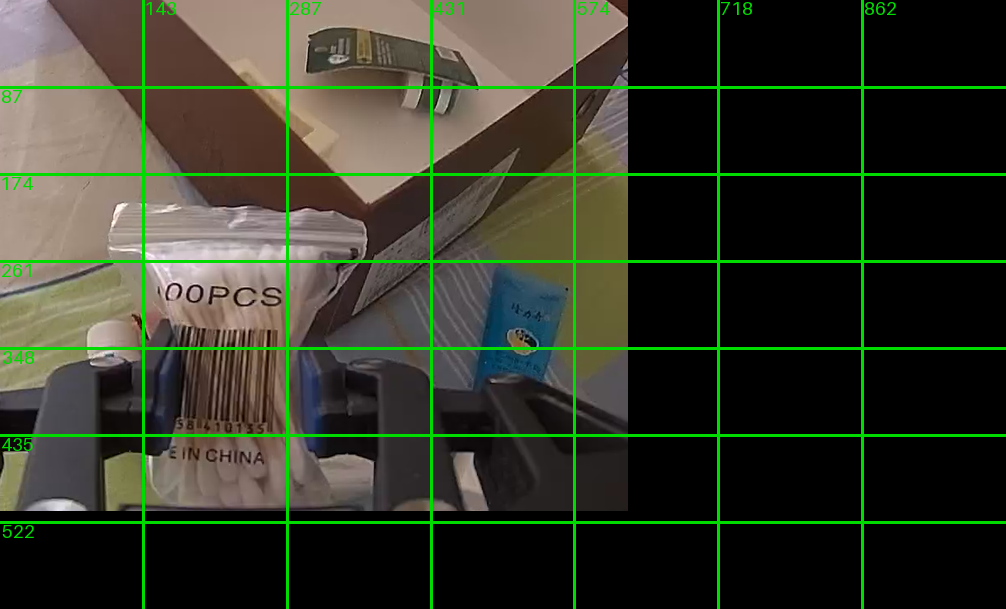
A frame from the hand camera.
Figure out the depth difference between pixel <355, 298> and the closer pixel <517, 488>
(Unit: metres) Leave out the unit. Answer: 0.218
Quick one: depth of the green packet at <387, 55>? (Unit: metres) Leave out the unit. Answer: 0.393
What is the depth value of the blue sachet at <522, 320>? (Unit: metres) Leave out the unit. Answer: 0.326
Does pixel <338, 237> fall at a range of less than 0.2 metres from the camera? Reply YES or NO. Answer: YES.
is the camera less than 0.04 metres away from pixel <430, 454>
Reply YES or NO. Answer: NO.
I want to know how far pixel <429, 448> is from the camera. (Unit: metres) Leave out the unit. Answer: 0.079
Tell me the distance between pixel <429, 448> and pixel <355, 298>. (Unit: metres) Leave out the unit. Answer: 0.212
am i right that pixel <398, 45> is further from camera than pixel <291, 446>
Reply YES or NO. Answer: YES.
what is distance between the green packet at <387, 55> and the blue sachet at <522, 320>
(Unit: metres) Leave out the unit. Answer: 0.189
